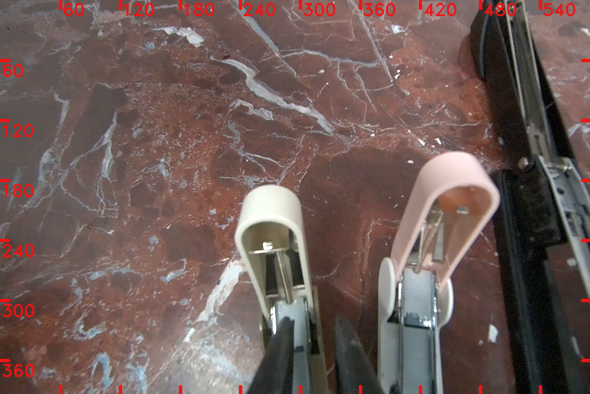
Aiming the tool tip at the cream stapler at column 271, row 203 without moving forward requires 1 centimetre left and 5 centimetres up.
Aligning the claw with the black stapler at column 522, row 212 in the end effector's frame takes 11 centimetres right and 2 centimetres up.
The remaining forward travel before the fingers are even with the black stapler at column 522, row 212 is 5 centimetres.
